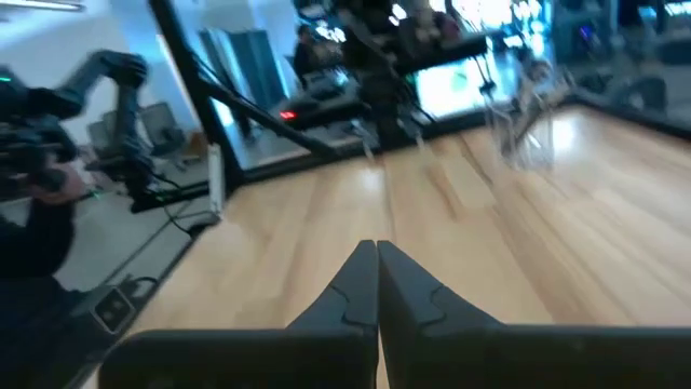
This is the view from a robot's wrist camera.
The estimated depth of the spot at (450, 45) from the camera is 97.3 cm.
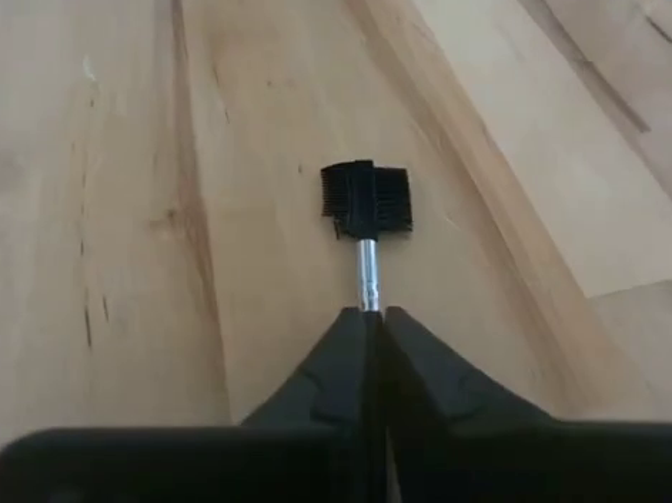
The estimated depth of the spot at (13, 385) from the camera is 7.6 cm.
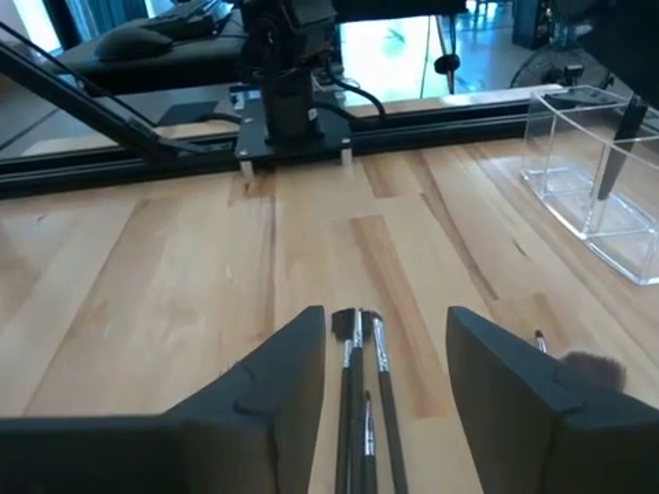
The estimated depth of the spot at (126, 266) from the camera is 35.6 cm.
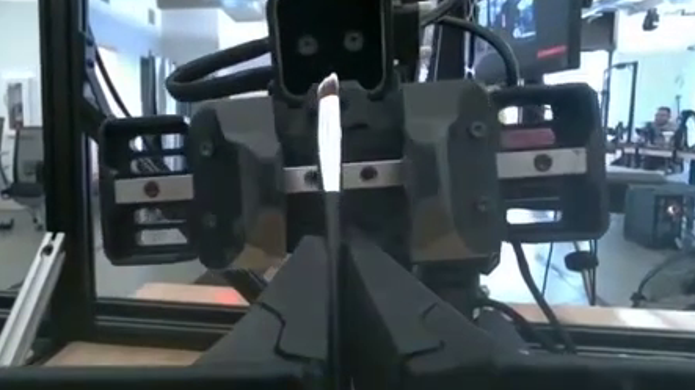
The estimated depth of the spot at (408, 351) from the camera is 6.5 cm.
